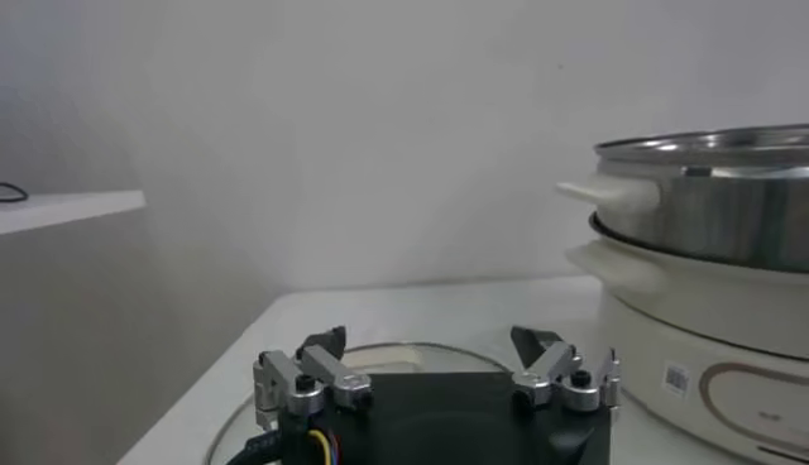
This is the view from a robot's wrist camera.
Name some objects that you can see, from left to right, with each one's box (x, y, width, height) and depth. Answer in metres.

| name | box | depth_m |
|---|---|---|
| white shelf | [0, 191, 145, 43] | 0.383 |
| stainless steel steamer pot | [557, 124, 252, 149] | 0.254 |
| white electric cooker | [557, 125, 252, 340] | 0.273 |

